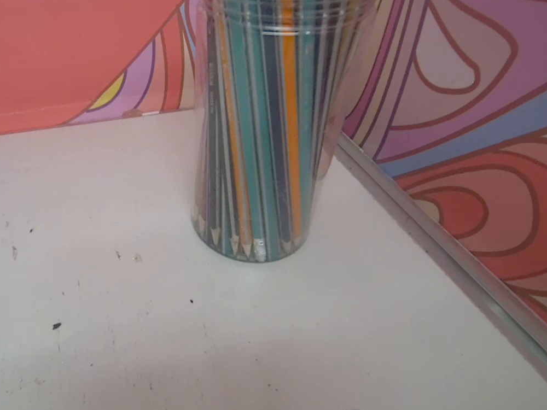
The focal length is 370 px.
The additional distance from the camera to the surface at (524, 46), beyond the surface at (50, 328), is 11 centimeters.
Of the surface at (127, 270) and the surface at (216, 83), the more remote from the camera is the surface at (127, 270).
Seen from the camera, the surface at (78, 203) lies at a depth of 27 centimeters.
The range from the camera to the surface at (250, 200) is 22 centimeters.
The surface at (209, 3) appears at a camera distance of 17 centimeters.
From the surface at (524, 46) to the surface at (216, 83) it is 22 centimeters.
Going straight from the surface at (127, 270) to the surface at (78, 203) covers 8 centimeters.
